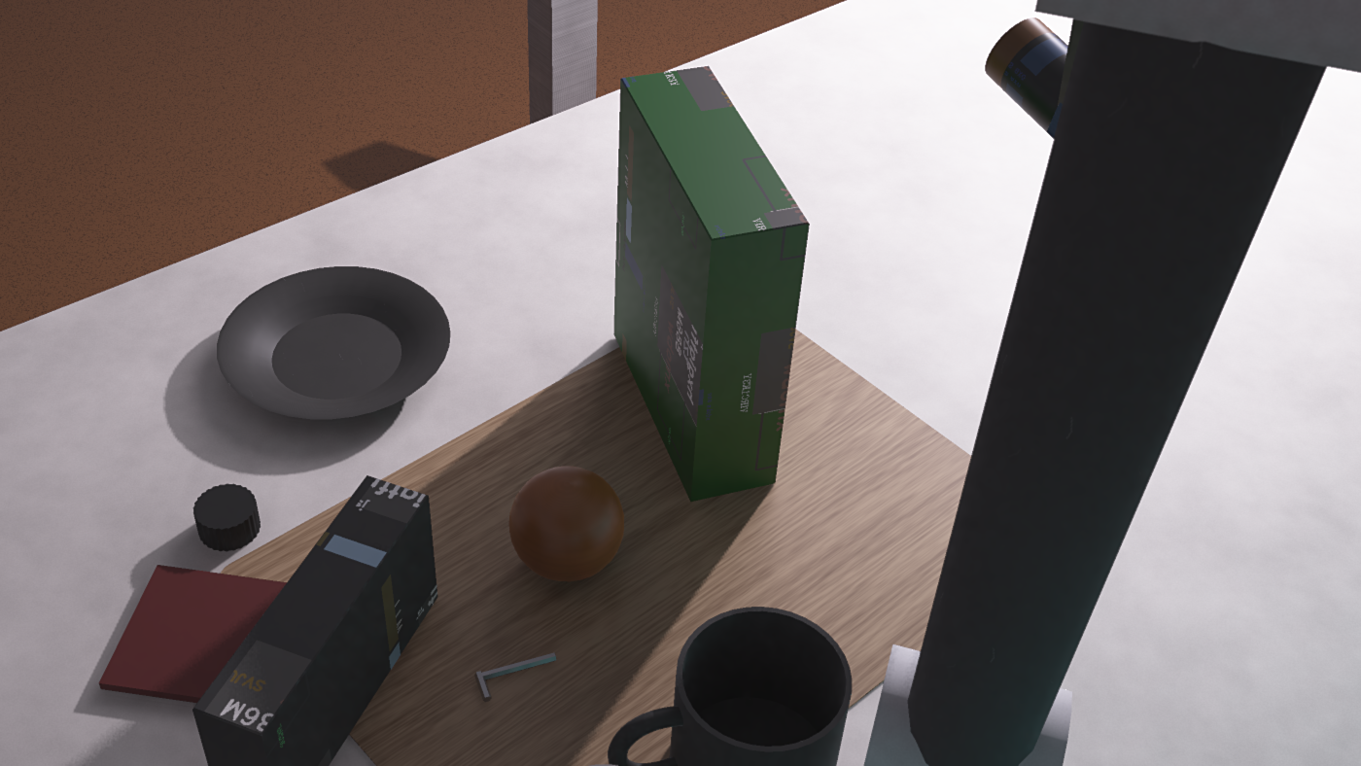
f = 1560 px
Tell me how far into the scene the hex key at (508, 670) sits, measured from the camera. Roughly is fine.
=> 864 millimeters
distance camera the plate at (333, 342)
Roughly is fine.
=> 1054 millimeters
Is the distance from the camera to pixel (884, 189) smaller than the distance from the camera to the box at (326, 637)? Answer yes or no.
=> no
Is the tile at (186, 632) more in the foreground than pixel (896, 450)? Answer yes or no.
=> yes
